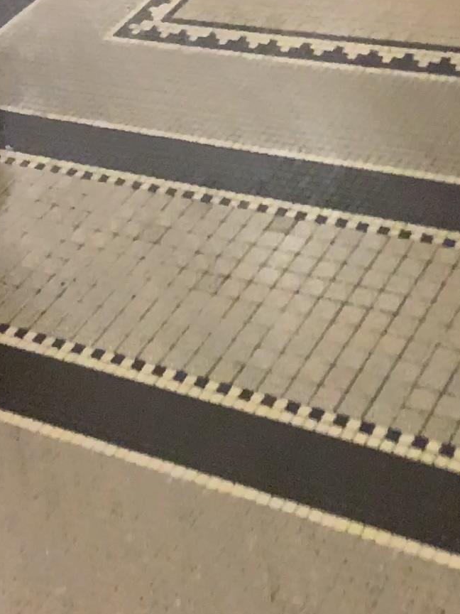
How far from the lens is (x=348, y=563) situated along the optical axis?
55.2 inches

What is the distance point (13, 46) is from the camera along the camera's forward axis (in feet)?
8.94

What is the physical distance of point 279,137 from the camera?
2.18 meters

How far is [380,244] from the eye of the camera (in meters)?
1.87

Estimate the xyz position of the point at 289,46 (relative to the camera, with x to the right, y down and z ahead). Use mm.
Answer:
(130, -560, 2434)

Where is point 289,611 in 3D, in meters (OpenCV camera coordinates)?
(0.07, 0.37, 1.37)

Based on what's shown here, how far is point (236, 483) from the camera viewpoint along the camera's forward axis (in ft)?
5.11

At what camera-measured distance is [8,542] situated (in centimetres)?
156

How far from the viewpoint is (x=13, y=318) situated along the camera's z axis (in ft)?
6.32

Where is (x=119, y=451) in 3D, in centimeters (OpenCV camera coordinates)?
(-16, 21, 165)

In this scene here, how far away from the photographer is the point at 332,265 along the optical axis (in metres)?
1.86

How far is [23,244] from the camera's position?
209cm
